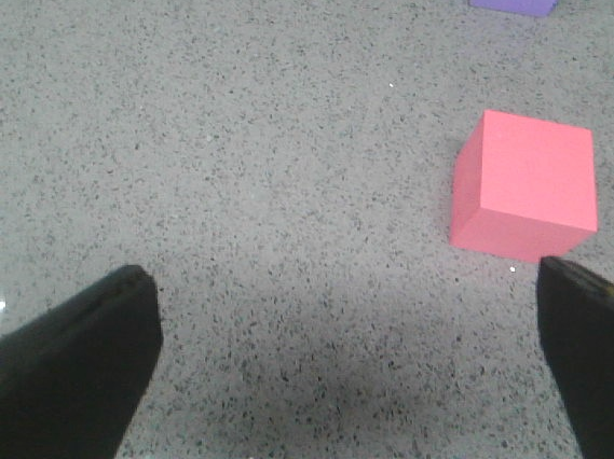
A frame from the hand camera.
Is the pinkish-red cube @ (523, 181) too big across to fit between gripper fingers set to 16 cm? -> no
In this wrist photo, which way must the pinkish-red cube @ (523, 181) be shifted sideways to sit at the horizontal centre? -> left
